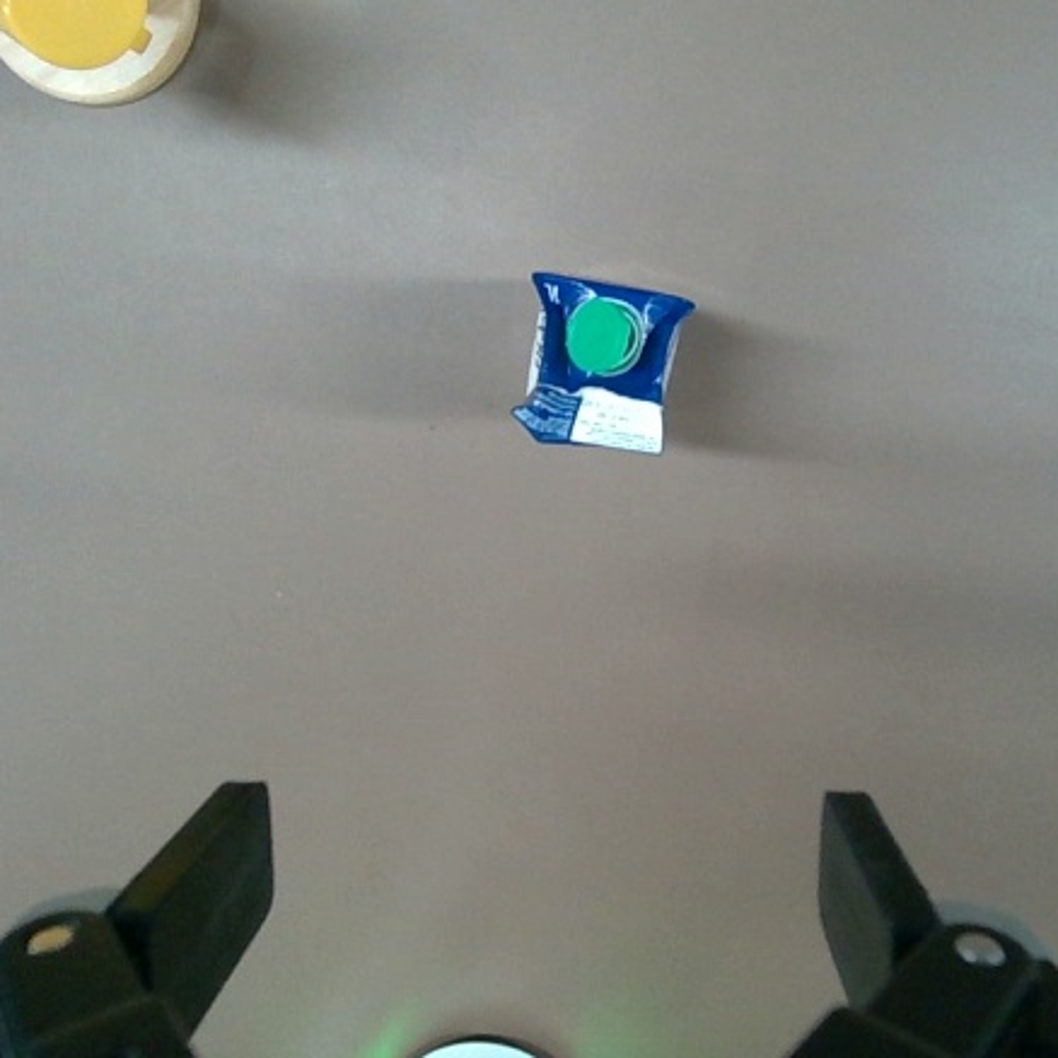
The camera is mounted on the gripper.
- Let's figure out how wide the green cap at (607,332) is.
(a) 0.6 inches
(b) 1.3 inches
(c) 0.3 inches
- (b)
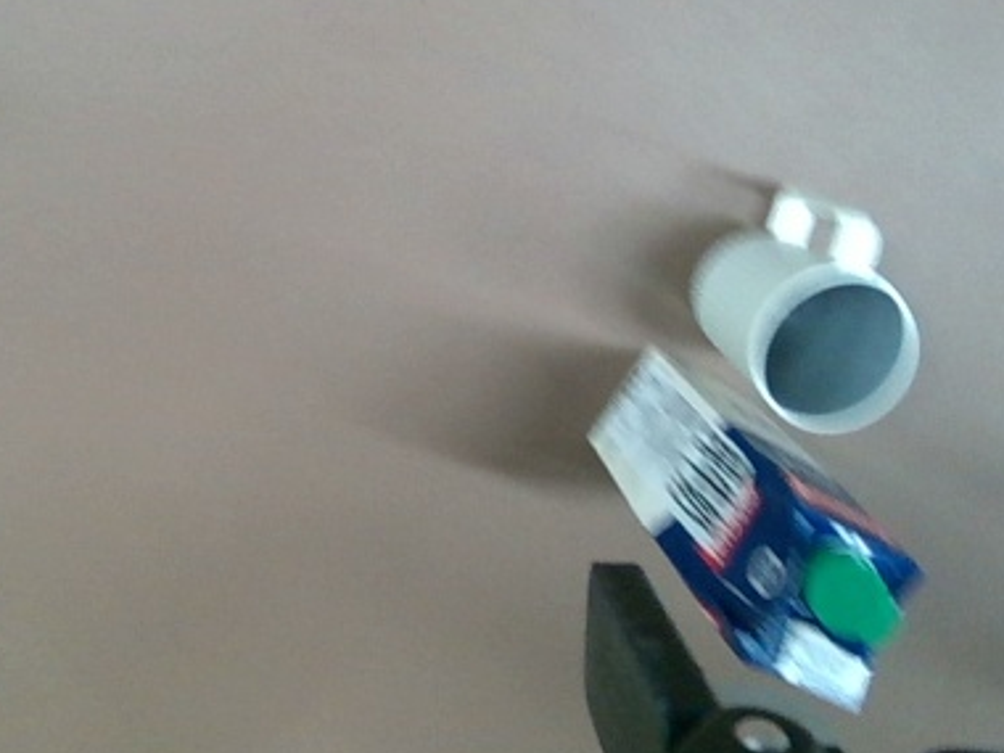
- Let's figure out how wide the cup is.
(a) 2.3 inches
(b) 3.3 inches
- (b)
